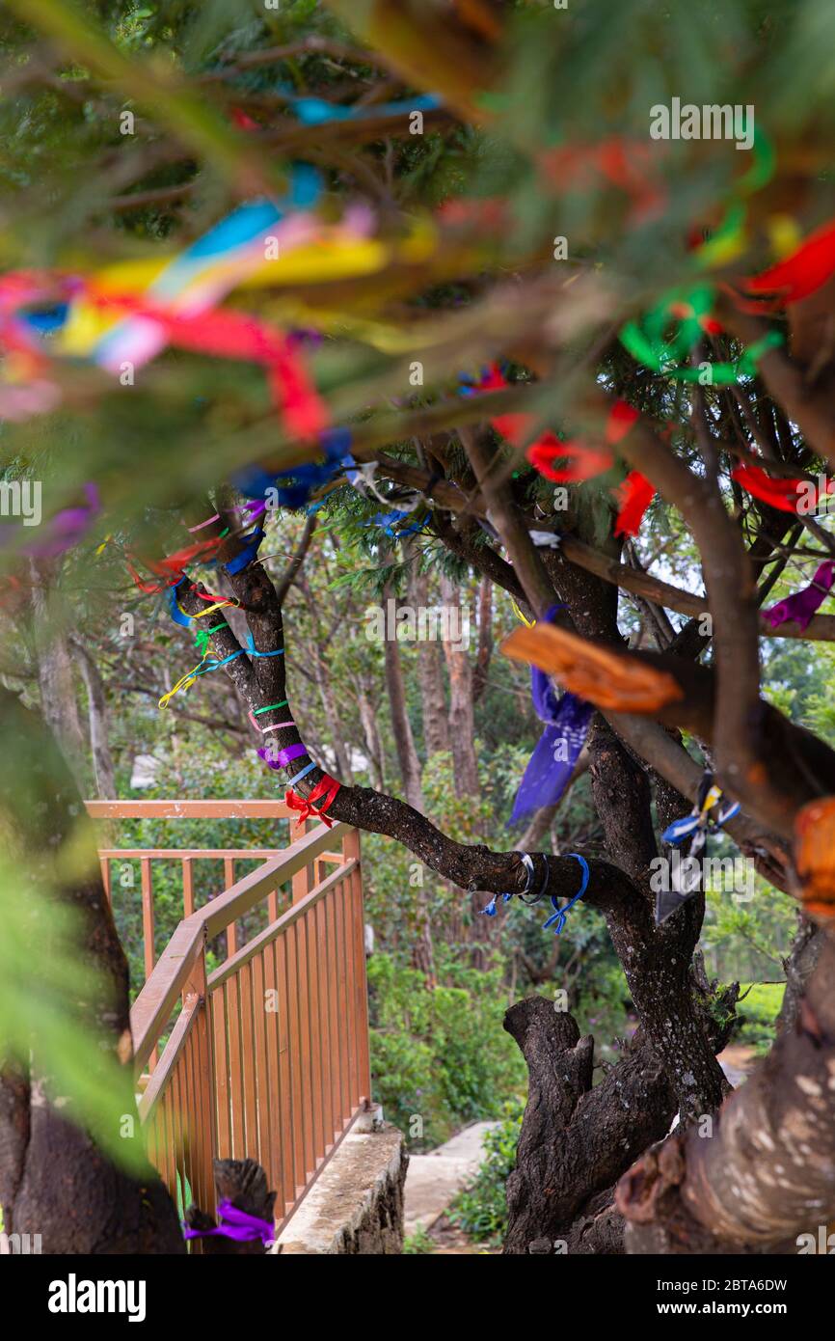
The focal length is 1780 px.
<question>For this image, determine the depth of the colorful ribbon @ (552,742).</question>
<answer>2.72 m.</answer>
